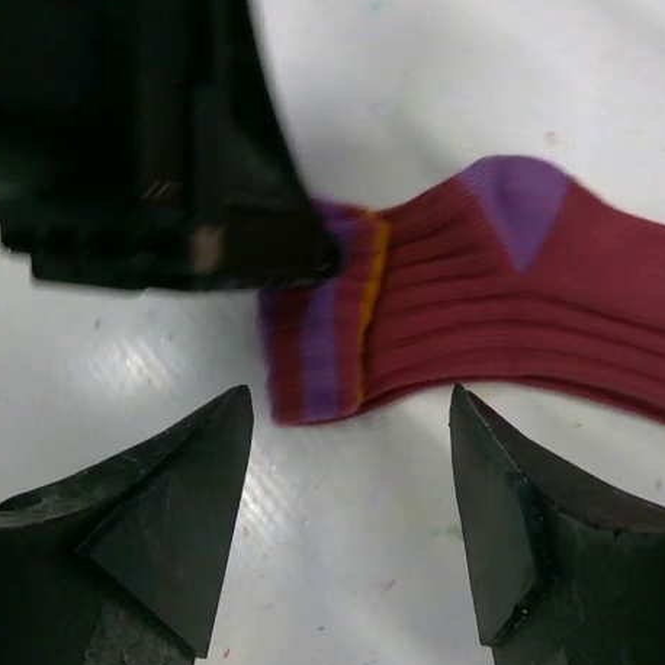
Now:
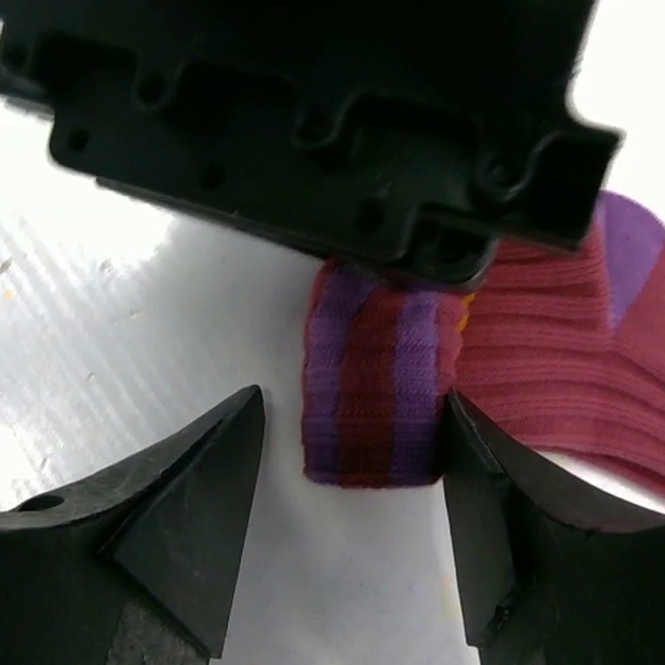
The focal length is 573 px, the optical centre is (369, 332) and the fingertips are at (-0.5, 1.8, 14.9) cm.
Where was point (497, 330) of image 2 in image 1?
[408, 295]
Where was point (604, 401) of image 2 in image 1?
[517, 332]
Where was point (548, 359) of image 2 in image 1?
[457, 308]
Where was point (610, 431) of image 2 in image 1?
[525, 355]
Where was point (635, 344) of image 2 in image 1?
[544, 280]
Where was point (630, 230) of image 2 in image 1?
[525, 183]
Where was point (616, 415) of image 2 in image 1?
[530, 342]
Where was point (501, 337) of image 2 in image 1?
[412, 299]
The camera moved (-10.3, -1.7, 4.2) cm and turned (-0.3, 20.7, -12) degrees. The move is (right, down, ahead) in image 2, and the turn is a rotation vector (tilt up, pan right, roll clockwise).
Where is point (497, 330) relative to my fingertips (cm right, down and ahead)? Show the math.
Same point in image 1: (408, 295)
Lens distortion: small
Without the rotation = (408, 295) rotated by (0.3, -20.7, 12) degrees = (205, 277)
Shift in x = 205 − 497 = -292 px
Pixels from centre = 205 − 369 = -164 px
Depth = (focal length × move right − pixels from centre × move ahead) / shift = (573 × (-10.3) − (-164) × 4.2) / (-292) = (-5901.9 − (-688.8)) / (-292) = -5213.1 / (-292) = 17.9 cm
Right of the camera = (x − centre x) × depth / focal length = (497 − 369) × 17.9 / 573 = 4.0 cm
Down from the camera = (y − centre y) × depth / focal length = (330 − 332) × 17.9 / 573 = -0.1 cm
Offset = (right, down, depth) − fingertips = (4.0, -0.1, 17.9) − (-0.5, 1.8, 14.9) = (4.5, -1.9, 3.0) cm
Between the fingers? no
